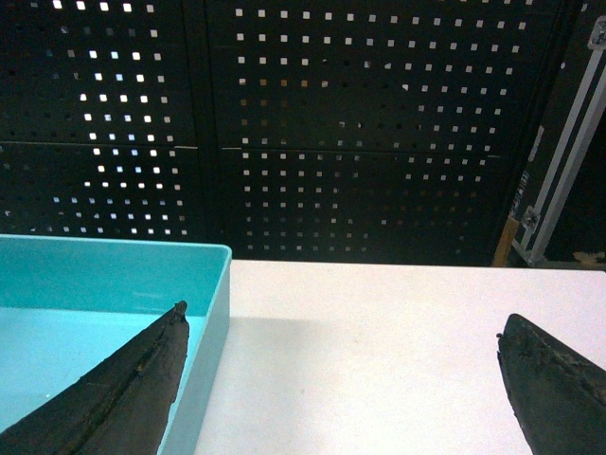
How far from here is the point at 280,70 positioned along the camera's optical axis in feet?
2.175

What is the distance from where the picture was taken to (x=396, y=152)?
75.0cm

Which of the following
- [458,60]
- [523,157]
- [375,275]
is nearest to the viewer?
[375,275]

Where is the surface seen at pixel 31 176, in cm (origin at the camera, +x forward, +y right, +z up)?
(76.9, -56.8, 11.9)

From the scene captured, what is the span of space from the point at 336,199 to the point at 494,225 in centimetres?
35.3

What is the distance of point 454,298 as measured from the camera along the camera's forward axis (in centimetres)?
50.5

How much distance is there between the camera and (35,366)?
15.26 inches

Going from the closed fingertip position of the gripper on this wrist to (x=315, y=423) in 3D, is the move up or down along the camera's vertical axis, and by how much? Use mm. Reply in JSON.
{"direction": "down", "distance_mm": 152}

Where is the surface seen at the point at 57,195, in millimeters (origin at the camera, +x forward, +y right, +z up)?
(790, -529, 83)

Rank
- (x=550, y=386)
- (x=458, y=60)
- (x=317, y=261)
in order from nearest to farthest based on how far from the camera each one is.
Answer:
(x=550, y=386), (x=458, y=60), (x=317, y=261)

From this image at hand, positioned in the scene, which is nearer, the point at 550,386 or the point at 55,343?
the point at 550,386

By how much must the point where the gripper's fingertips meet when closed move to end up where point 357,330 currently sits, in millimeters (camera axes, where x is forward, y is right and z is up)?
(350, 48, -91)

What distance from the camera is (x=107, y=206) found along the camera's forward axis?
0.801 metres

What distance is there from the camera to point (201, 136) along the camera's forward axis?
72.3 centimetres

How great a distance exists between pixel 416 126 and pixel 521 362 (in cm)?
69.5

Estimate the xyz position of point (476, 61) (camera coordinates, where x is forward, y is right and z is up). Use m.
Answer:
(0.666, 0.295, 0.308)

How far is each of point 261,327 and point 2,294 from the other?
0.304 metres

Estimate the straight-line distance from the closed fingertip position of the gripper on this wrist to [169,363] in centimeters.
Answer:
4.4

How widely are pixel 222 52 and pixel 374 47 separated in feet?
0.851

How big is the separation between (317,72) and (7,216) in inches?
28.82

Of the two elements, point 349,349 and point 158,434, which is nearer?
point 158,434

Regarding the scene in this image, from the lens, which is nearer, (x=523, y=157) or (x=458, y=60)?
(x=458, y=60)

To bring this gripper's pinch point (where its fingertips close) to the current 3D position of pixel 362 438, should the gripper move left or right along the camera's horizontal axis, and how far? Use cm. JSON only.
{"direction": "right", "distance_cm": 3.8}

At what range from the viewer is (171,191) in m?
0.783

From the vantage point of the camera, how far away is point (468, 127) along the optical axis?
728 mm

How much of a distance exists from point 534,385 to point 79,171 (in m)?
0.864

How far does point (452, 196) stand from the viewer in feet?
2.619
